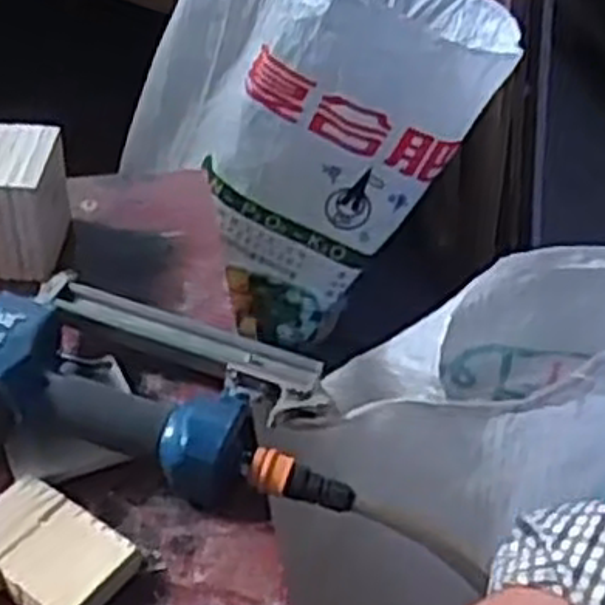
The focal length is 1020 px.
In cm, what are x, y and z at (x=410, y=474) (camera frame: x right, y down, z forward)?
(7.2, 11.6, 71.5)

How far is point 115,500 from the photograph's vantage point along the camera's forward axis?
24.64 inches

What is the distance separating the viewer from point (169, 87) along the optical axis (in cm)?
130.6

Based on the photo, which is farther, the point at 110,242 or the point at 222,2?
the point at 222,2

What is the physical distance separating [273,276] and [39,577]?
785 mm

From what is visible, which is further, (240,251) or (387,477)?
(240,251)

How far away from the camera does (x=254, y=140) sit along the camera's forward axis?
3.956 ft

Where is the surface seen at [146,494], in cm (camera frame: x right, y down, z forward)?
(-9.7, 11.7, 62.7)

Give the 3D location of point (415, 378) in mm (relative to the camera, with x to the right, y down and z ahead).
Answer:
(93, 63, 877)

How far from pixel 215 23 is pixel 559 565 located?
911mm

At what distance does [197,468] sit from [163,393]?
96 mm

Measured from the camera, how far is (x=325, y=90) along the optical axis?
3.804 ft

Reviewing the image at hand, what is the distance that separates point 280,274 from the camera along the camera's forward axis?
1.32 metres

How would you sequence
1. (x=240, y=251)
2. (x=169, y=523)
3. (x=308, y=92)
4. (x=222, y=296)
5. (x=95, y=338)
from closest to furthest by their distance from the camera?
(x=169, y=523)
(x=95, y=338)
(x=222, y=296)
(x=308, y=92)
(x=240, y=251)

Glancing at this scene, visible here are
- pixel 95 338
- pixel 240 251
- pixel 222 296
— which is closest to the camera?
pixel 95 338

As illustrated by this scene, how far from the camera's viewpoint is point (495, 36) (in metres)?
1.21

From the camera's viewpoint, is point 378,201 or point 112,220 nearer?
point 112,220

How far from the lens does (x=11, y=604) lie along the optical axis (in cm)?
57.2

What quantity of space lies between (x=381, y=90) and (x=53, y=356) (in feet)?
2.02

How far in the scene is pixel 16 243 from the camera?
75.7cm

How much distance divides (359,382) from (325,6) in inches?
16.58

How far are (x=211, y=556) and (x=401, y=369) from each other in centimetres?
33.6

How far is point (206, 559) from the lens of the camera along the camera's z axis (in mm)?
602
